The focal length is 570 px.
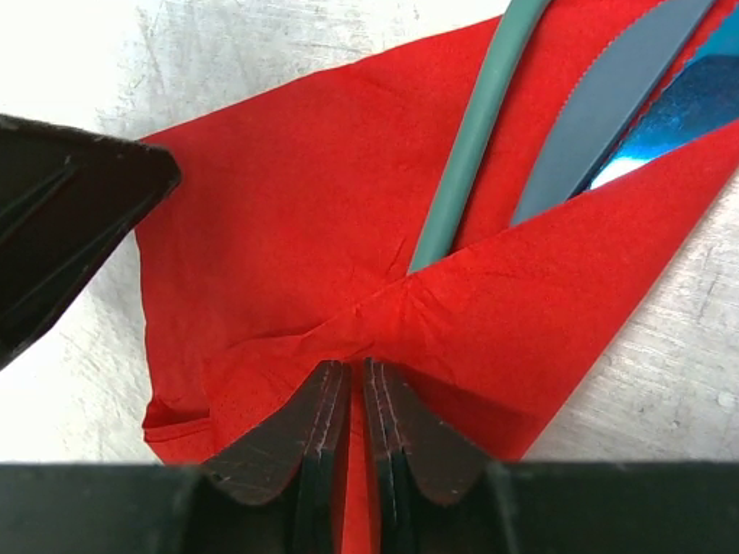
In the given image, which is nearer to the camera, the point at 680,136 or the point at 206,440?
the point at 680,136

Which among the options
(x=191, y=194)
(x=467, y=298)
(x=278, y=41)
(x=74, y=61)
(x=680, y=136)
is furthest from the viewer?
(x=74, y=61)

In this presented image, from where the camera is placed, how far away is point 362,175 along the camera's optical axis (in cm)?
15.5

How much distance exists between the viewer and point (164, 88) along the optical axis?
0.21 meters

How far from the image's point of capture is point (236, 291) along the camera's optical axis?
183 mm

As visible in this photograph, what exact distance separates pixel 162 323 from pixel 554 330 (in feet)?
0.47

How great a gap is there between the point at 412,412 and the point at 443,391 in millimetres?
39

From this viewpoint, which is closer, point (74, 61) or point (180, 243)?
point (180, 243)

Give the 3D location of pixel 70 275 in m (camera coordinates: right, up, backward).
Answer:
(-0.082, 0.000, -0.154)

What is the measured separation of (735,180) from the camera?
109 mm

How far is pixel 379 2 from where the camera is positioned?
153 mm

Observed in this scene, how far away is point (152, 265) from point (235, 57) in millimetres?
80

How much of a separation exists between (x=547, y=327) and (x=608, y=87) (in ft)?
0.17

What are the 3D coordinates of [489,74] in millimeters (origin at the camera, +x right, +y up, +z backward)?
(27, 45, -129)

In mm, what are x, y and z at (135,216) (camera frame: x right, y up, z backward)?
(-71, 18, -171)

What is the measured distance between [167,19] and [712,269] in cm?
19.0

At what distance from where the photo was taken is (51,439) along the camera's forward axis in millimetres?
271

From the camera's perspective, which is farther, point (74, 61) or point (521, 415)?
point (74, 61)

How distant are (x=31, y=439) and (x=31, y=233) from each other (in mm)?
186

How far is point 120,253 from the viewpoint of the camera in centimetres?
22.8

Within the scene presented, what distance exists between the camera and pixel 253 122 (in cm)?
17.6

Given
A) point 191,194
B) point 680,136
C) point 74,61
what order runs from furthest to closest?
point 74,61 → point 191,194 → point 680,136

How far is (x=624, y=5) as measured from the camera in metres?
0.12
